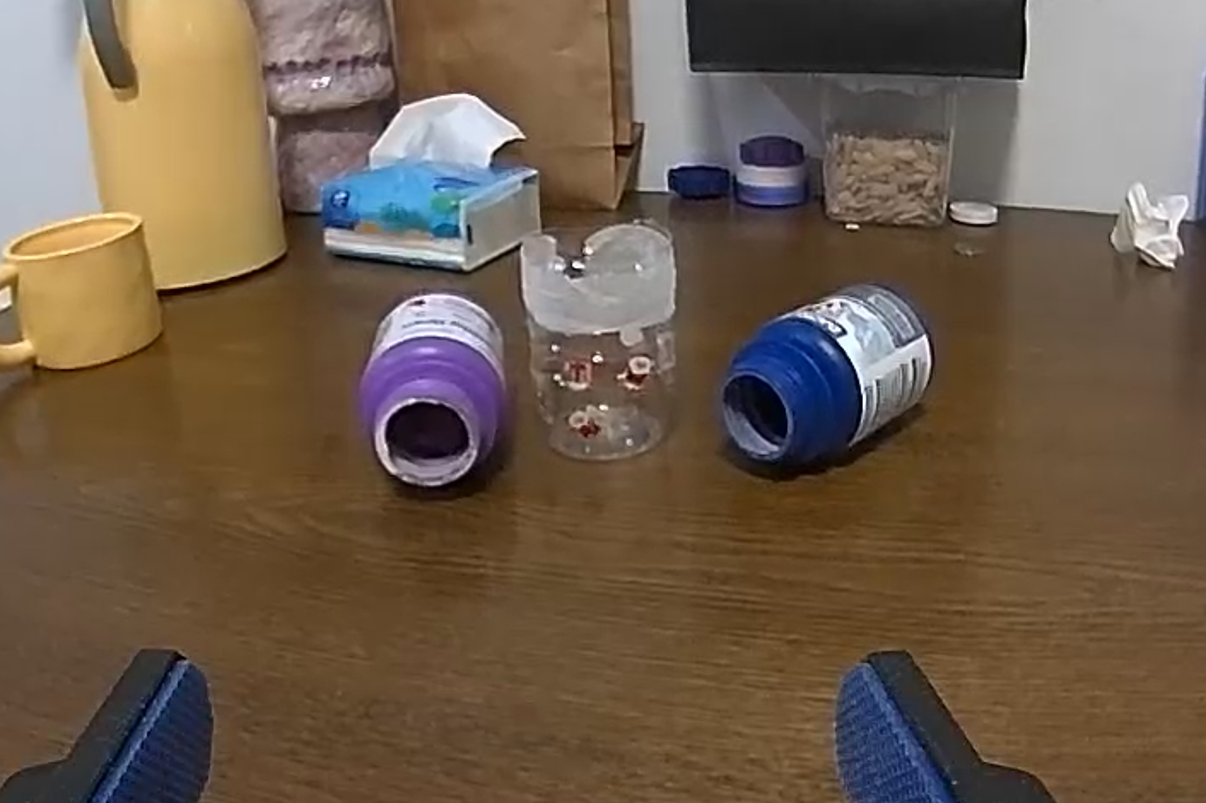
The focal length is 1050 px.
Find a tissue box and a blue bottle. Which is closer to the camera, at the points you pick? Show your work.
Tissue box: at (402, 212), depth: about 72.8 cm
Blue bottle: at (839, 366), depth: about 41.3 cm
Comparison: 41.3 < 72.8
Closer: blue bottle
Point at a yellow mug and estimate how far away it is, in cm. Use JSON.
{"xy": [89, 304], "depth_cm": 60.2}
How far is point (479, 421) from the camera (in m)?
0.424
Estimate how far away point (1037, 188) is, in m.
0.813
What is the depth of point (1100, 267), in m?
0.668
